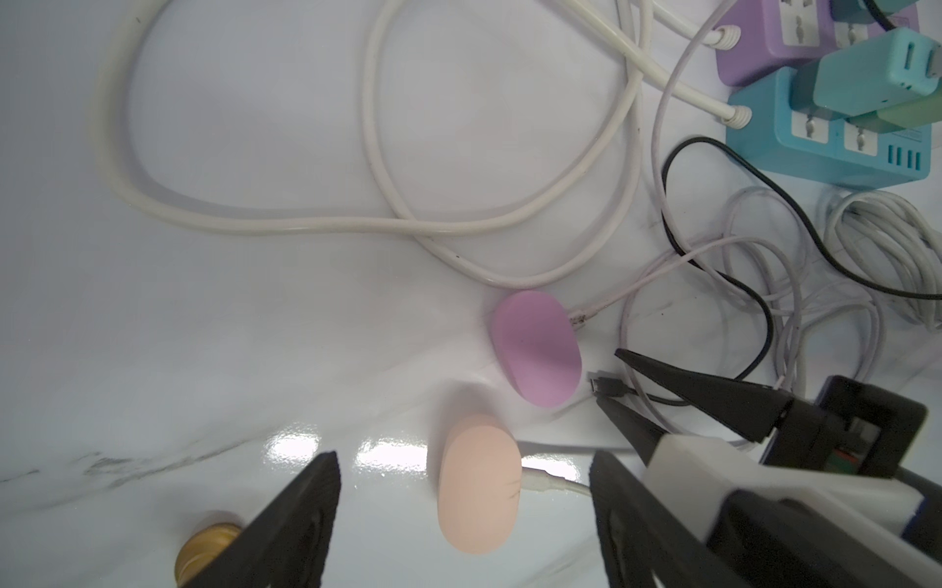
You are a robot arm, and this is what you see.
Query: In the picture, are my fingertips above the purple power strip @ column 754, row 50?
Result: No
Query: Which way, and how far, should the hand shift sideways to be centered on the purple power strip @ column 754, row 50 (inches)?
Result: Right by 7 in
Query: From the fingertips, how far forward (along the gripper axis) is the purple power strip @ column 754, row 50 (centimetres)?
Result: Roughly 19 cm
